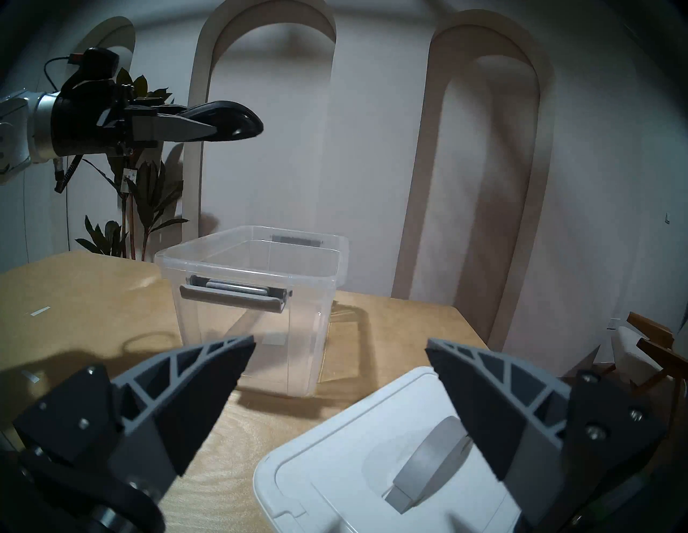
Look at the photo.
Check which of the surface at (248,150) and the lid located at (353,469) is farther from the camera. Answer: the surface at (248,150)
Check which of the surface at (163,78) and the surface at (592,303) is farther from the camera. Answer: the surface at (592,303)
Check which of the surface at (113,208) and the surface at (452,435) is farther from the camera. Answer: the surface at (113,208)
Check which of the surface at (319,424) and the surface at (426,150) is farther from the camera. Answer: the surface at (426,150)
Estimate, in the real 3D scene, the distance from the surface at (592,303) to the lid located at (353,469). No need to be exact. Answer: about 2.2 m
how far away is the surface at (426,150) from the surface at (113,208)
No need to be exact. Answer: about 2.2 m
